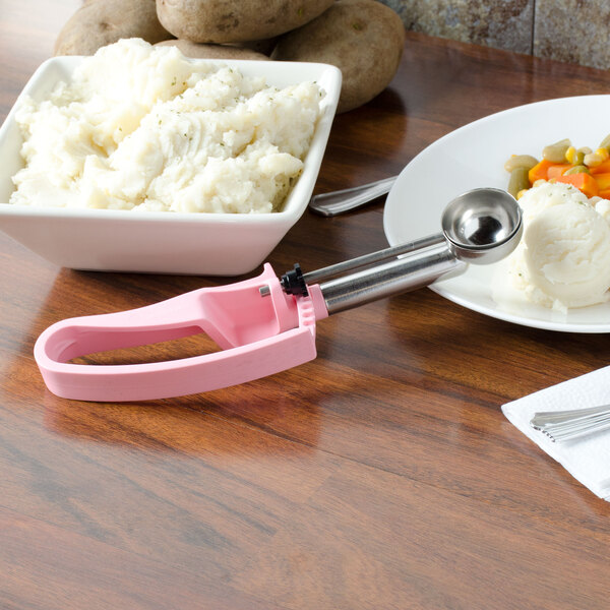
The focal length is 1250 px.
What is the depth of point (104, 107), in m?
0.622
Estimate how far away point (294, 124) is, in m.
0.607
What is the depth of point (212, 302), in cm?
54.8
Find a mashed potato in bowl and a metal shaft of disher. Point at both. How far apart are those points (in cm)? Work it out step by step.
Mashed potato in bowl: pixel (163, 136), depth ≈ 57.9 cm
Metal shaft of disher: pixel (390, 278), depth ≈ 54.3 cm
Offset across the image ≈ 12.2 cm
Depth offset = 57.9 - 54.3 = 3.6 cm
Straight-line distance = √(offset across the image² + depth offset²) = √(12.2² + 3.6²) = 12.7 cm
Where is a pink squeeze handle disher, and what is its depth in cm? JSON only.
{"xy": [265, 311], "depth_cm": 55.5}
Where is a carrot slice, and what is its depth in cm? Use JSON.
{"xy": [582, 183], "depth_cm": 62.7}
